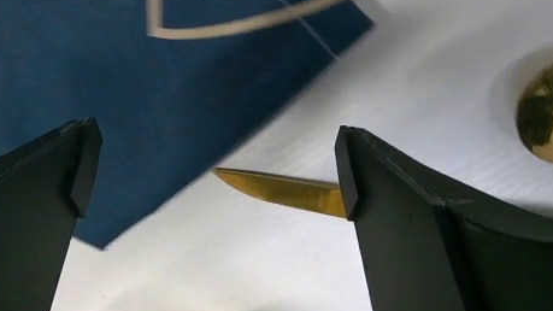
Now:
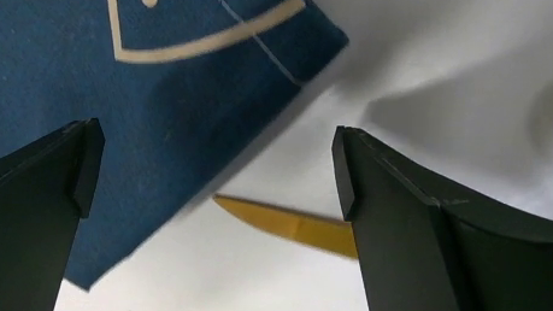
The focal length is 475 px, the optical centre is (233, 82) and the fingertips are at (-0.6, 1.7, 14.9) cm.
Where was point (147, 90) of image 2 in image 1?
[183, 63]
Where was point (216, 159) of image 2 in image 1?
[255, 119]
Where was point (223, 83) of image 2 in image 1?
[265, 55]
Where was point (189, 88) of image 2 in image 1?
[229, 60]
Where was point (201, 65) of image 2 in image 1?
[243, 41]
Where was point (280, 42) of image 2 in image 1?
[321, 23]
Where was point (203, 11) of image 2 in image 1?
out of view
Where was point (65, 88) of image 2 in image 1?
[90, 62]
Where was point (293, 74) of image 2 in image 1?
[331, 47]
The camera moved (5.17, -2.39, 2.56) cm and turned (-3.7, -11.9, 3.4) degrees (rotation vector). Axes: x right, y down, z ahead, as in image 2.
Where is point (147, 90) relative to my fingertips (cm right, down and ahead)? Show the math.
In image 1: (183, 63)
Lens distortion: small
Without the rotation = (183, 63) rotated by (3.7, 11.9, -3.4) degrees = (280, 32)
Shift in x = 280 - 147 = 133 px
Pixels from centre = 280 - 233 = 47 px
Depth = (focal length × move right - pixels from centre × move ahead) / shift = (475 × 5.17 - 47 × 2.56) / 133 = (2455.75 - 120.32) / 133 = 2335.43 / 133 = 17.6 cm
Right of the camera = (x - centre x) × depth / focal length = (147 - 233) × 17.6 / 475 = -3.2 cm
Down from the camera = (y - centre y) × depth / focal length = (90 - 82) × 17.6 / 475 = 0.3 cm
Offset = (right, down, depth) - fingertips = (-3.2, 0.3, 17.6) - (-0.6, 1.7, 14.9) = (-2.6, -1.4, 2.7) cm
Between the fingers? no
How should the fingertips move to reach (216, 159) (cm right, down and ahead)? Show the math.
In image 1: (255, 119)
Lens distortion: small
Without the rotation = (255, 119) rotated by (3.7, 11.9, -3.4) degrees = (357, 84)
Shift in x = 357 - 216 = 141 px
Pixels from centre = 357 - 233 = 124 px
Depth = (focal length × move right - pixels from centre × move ahead) / shift = (475 × 5.17 - 124 × 2.56) / 141 = (2455.75 - 317.44) / 141 = 2138.31 / 141 = 15.2 cm
Right of the camera = (x - centre x) × depth / focal length = (216 - 233) × 15.2 / 475 = -0.5 cm
Down from the camera = (y - centre y) × depth / focal length = (159 - 82) × 15.2 / 475 = 2.5 cm
Offset = (right, down, depth) - fingertips = (-0.5, 2.5, 15.2) - (-0.6, 1.7, 14.9) = (0.1, 0.8, 0.3) cm
Between the fingers? yes
